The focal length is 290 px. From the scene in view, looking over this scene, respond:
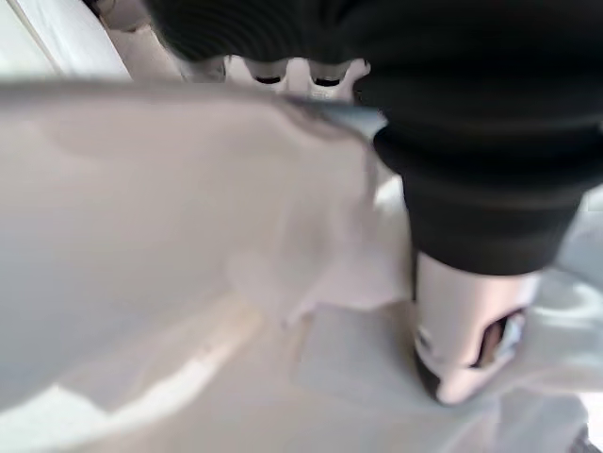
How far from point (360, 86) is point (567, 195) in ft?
0.184

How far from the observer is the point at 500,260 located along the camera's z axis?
0.100 meters

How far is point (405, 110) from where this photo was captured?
6.4cm

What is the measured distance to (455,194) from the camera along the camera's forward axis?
0.079m

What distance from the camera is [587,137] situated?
0.190 feet

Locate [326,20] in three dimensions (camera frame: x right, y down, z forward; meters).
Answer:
(0.003, -0.048, 0.063)

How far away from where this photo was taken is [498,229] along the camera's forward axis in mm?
79

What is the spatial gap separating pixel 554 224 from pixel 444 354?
102 mm

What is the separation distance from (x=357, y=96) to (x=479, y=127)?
29 mm

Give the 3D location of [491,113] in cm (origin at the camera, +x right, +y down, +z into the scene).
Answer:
(3.3, -2.4, 5.4)

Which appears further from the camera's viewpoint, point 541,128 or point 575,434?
point 575,434

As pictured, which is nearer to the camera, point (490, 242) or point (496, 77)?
point (496, 77)

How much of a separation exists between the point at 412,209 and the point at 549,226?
0.036 m

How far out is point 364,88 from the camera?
2.68 inches

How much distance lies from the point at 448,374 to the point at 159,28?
0.193m

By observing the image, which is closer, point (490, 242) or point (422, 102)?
point (422, 102)

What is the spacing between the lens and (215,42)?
0.080 meters

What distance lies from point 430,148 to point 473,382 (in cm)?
14.0

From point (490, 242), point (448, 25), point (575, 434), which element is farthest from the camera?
point (575, 434)

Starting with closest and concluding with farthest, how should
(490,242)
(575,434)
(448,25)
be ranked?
(448,25) → (490,242) → (575,434)

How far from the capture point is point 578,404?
0.179m

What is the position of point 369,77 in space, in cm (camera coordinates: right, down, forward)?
(1.4, -3.7, 6.6)

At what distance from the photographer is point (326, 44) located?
68 millimetres
